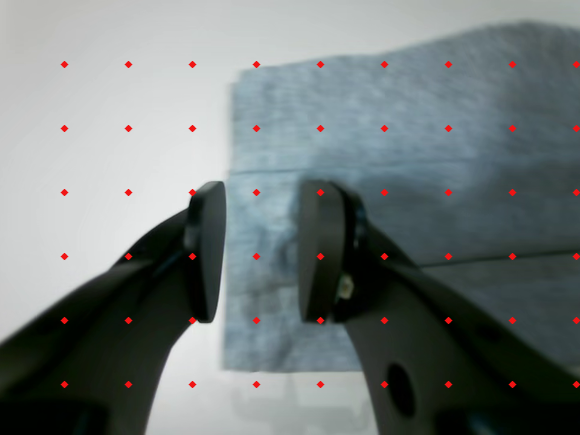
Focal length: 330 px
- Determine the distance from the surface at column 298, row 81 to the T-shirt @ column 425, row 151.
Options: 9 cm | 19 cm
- 9 cm
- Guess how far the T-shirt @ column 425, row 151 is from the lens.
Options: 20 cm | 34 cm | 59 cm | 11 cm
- 20 cm
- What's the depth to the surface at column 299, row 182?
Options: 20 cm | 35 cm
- 20 cm
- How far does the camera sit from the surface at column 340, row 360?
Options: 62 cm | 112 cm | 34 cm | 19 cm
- 19 cm
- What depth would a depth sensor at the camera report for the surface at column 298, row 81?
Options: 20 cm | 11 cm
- 20 cm
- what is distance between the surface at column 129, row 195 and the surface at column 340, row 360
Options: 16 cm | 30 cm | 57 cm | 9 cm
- 16 cm
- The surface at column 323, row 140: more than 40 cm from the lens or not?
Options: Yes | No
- No
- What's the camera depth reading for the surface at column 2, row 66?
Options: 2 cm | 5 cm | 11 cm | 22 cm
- 22 cm
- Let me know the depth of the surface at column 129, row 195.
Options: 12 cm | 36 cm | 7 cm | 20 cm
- 20 cm
